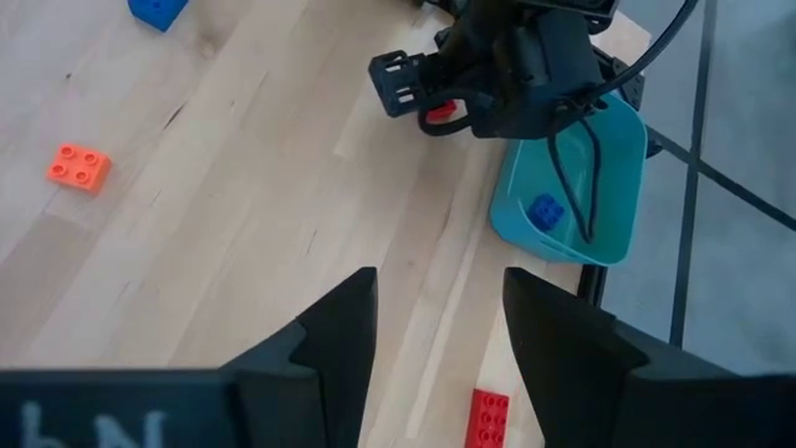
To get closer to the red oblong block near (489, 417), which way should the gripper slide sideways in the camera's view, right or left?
right
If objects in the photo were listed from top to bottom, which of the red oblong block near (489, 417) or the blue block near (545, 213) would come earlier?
the blue block
